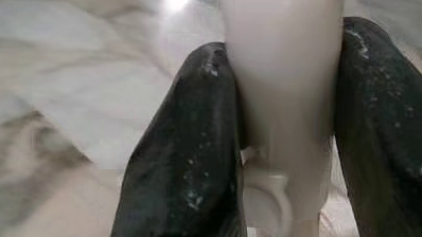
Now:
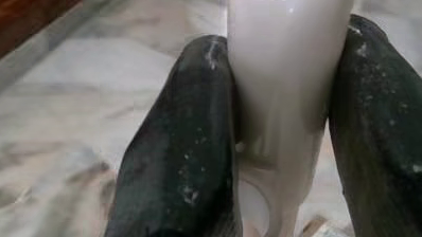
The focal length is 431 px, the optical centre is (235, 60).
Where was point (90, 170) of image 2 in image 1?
[23, 118]
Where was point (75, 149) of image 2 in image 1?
[9, 99]
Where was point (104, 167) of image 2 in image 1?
[37, 115]
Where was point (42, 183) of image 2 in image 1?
out of view
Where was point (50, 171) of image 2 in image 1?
out of view
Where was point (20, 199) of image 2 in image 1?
out of view
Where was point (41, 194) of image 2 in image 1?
out of view
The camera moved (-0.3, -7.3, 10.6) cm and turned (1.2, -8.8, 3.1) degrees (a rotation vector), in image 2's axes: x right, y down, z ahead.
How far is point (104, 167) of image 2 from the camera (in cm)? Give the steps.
In image 1: (37, 115)
Lens distortion: small
Corrected for the turn = (37, 115) rotated by (-1.2, 8.8, -3.1) degrees = (115, 129)
Parallax in y = 129 - 167 = -38 px
Pixels from centre = 129 - 60 = 69 px
Depth = (focal length * move down - pixels from centre * move ahead) / parallax = (431 * (-7.3) - 69 * 10.6) / (-38) = (-3146.3 - 731.4) / (-38) = -3877.7 / (-38) = 102.0 cm
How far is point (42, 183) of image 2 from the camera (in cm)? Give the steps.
In image 1: out of view, so can't triangulate
Estimated depth ≈ 98.1 cm
